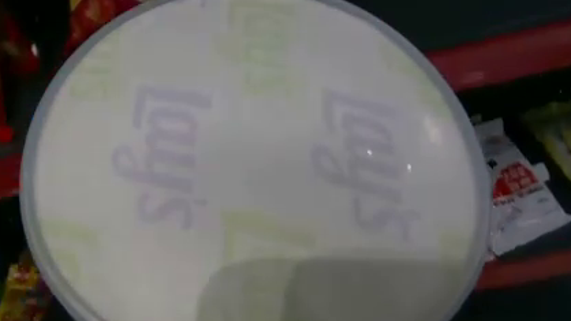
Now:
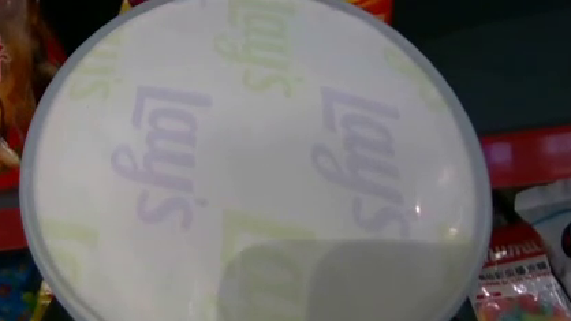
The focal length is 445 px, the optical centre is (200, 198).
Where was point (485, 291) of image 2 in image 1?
hidden
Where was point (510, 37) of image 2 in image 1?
out of view
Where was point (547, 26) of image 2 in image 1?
out of view
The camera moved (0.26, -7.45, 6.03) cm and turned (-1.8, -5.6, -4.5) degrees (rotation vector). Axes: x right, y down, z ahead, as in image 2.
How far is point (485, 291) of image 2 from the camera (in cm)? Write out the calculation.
Same point in image 1: hidden, so can't triangulate
Depth ≈ 61.8 cm
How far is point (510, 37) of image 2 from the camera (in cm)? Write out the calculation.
Same point in image 1: out of view, so can't triangulate
Depth ≈ 37.1 cm
